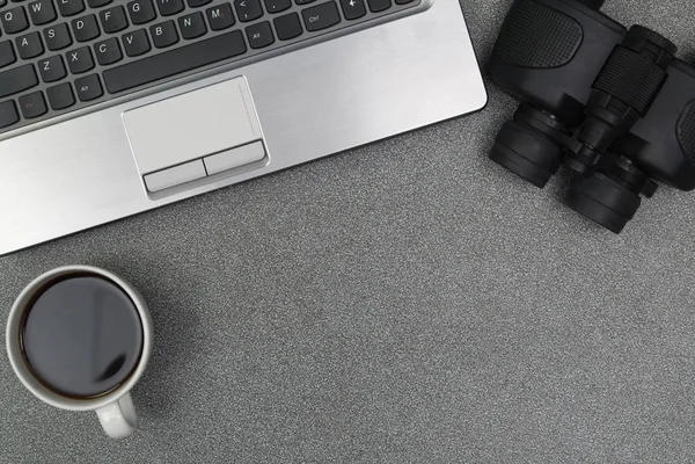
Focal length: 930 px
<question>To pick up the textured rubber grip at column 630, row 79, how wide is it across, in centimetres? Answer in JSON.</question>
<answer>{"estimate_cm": 3.5}</answer>
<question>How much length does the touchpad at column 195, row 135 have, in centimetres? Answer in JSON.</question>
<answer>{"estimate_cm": 8.1}</answer>
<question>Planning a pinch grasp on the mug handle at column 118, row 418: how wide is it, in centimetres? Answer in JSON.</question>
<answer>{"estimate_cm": 2.8}</answer>
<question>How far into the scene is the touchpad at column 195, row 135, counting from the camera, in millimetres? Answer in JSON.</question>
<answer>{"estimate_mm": 584}</answer>
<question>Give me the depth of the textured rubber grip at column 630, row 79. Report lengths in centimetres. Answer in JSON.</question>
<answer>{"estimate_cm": 54.7}</answer>
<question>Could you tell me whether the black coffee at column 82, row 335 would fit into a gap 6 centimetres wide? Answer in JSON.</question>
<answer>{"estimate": false}</answer>
